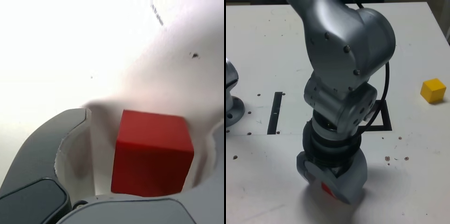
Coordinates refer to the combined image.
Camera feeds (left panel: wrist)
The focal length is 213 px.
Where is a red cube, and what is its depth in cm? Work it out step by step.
Pixel: (152, 152)
Endpoints: (115, 151), (192, 159)
Size in pixels = √((192 - 115)² + (159 - 151)²) = 77 px
True size ≈ 4.0 cm
Depth = focal length × true size / size in pixels = 213 × 4.0 / 77 = 11.1 cm
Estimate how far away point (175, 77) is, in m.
0.13
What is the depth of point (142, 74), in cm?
13.2
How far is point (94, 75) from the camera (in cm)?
13.9
